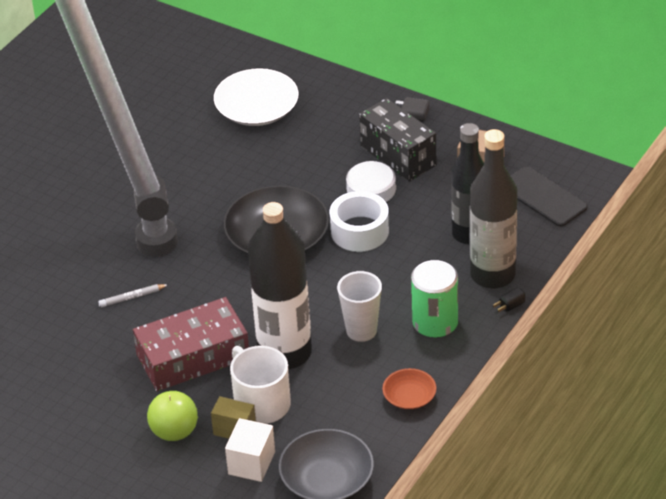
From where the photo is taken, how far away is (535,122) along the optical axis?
5.003m

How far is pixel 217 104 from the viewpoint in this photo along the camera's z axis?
3.895 m

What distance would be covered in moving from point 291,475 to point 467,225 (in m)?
0.589

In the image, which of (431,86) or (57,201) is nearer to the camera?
(57,201)

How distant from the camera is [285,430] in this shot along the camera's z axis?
336.2 centimetres

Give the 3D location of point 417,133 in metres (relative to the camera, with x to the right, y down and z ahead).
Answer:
(0.147, -0.202, 3.745)

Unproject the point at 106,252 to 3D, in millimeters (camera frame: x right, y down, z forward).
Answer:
(-387, 5, 3673)

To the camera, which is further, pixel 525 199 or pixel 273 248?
pixel 525 199

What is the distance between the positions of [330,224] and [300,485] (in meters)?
0.563

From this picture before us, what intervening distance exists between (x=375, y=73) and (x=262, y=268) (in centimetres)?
192.0

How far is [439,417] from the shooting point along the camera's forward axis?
3.368m

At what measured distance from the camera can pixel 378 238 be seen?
3642 millimetres

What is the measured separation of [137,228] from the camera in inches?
144.16

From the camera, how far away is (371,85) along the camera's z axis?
3967 millimetres

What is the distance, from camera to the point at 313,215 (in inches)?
145.46

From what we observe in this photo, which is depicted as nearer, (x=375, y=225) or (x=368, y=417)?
(x=368, y=417)

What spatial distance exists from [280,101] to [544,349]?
1200mm
